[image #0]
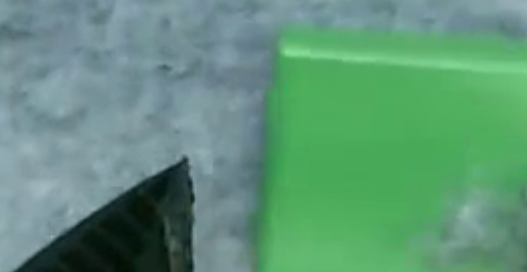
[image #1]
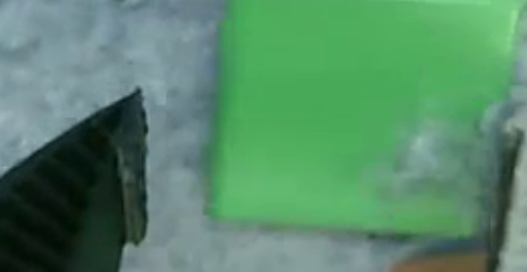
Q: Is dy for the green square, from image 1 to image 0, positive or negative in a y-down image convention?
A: Positive
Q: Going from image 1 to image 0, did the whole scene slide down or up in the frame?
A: Down
